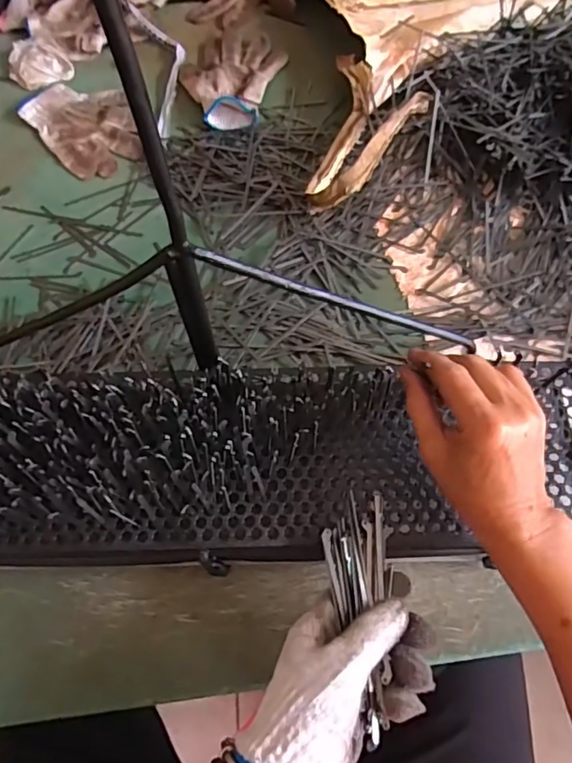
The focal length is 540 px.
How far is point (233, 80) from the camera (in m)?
0.703
